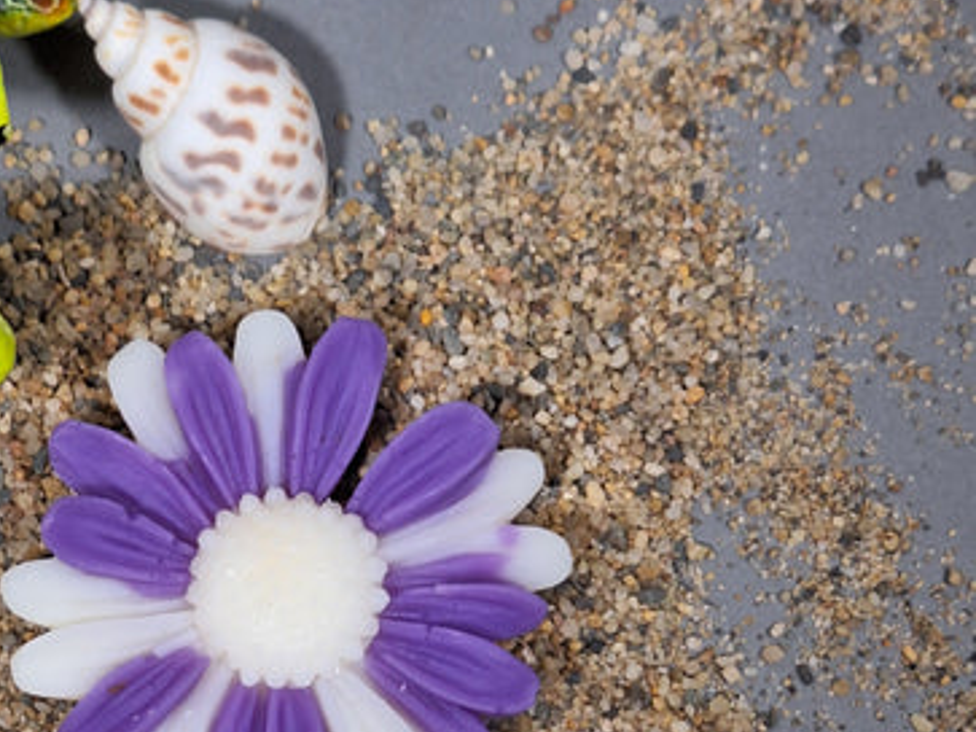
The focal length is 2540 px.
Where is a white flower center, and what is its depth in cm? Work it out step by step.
Location: (286, 588)
Opposite edges: (197, 625), (377, 550)
Apparent size = √((377 - 197)² + (625 - 550)²) = 195 px
Physical size ≈ 1.5 cm
Distance from the camera = focal length · physical size / apparent size = 2540 · 1.5 / 195 = 19.5 cm
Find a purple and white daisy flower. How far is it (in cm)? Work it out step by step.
Location: (283, 590)
Opposite edges: (52, 461), (531, 703)
Apparent size = √((531 - 52)² + (703 - 461)²) = 537 px
Physical size ≈ 4.2 cm
Distance from the camera = focal length · physical size / apparent size = 2540 · 4.2 / 537 = 19.9 cm
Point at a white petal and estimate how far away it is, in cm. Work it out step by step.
Location: (267, 380)
Opposite edges: (264, 310), (270, 488)
Apparent size = √((270 - 264)² + (488 - 310)²) = 178 px
Physical size ≈ 1.4 cm
Distance from the camera = focal length · physical size / apparent size = 2540 · 1.4 / 178 = 20.0 cm
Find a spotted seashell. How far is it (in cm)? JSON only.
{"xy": [216, 125], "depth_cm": 19.8}
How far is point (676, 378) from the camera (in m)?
0.210
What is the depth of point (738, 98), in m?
0.212
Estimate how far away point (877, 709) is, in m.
0.209
